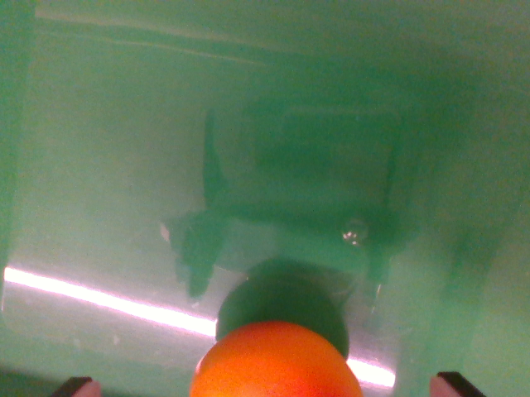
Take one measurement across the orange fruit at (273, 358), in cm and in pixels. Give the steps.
Real size ≈ 4.6 cm
Endpoints: (202, 358), (344, 358)
Size in the image = 344 - 202 = 142 px
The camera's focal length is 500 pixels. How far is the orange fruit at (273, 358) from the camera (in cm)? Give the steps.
Distance from the camera = focal length · real size / size in the image = 500 · 4.6 / 142 = 16.2 cm
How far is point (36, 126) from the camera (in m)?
0.184
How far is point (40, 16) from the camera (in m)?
0.178
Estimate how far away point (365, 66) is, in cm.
17.6
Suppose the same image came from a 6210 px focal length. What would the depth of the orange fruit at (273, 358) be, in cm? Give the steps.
Distance from the camera = focal length · real size / size in the image = 6210 · 4.6 / 142 = 201.2 cm
